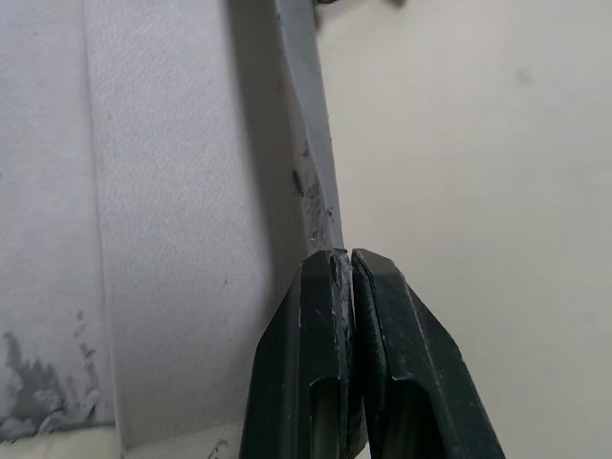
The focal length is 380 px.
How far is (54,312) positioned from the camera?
10.0cm

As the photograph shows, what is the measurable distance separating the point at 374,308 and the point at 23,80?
0.131m

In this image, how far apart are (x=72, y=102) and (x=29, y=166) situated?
2.3cm

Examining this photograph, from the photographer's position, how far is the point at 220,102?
0.109m

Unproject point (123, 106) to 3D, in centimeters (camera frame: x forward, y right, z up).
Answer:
(10.9, -5.3, 3.6)

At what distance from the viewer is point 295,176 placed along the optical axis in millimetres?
104

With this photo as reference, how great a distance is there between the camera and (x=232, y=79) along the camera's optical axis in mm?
110

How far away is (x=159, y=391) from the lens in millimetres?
94

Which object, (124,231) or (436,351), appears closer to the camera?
(436,351)

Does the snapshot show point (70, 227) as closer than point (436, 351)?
No

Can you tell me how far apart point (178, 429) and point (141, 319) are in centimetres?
2.9

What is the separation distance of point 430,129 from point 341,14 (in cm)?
4.3

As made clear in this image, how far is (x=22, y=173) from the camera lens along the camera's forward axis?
11.1 cm

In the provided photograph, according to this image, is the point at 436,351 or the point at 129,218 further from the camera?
the point at 129,218

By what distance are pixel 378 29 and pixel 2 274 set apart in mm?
127

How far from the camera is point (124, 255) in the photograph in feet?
0.332

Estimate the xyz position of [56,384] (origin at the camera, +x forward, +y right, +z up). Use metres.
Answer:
(0.097, -0.065, -0.041)

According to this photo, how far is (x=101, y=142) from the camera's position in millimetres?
107

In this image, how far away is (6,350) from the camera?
0.098 m

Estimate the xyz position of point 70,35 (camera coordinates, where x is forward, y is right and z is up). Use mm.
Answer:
(120, -76, 62)
